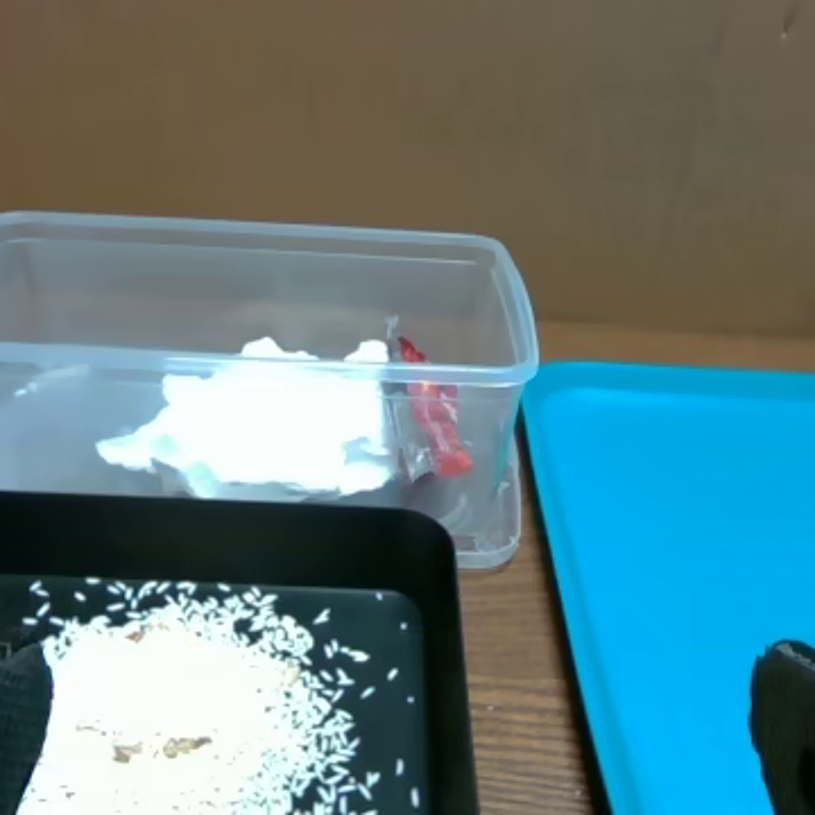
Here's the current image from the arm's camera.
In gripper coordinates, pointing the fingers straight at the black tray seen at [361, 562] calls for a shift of 1.9 cm to the left and 13.2 cm down.
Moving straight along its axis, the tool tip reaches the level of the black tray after 19.2 cm.
